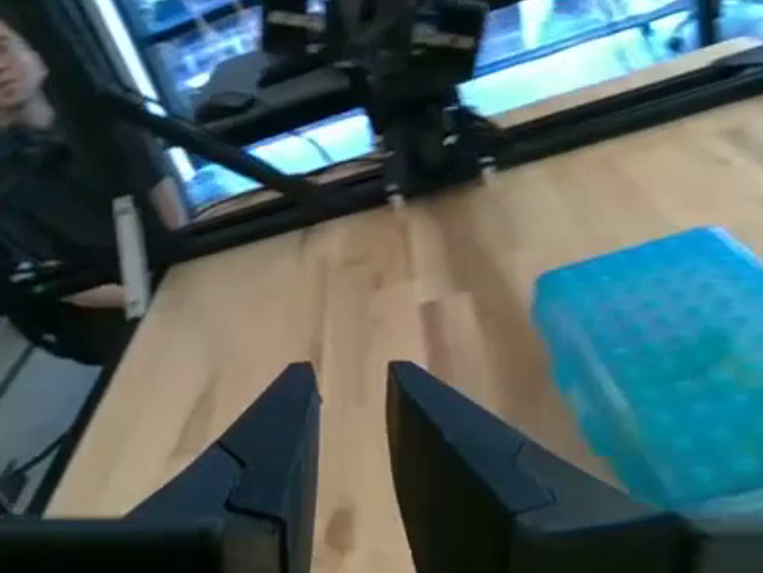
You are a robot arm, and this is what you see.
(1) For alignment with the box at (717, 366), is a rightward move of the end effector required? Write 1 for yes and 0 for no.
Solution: 1
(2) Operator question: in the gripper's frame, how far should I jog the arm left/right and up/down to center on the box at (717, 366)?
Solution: Right by 0.201 metres, then down by 0.096 metres.
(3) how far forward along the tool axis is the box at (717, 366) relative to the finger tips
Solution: 0.184 metres.
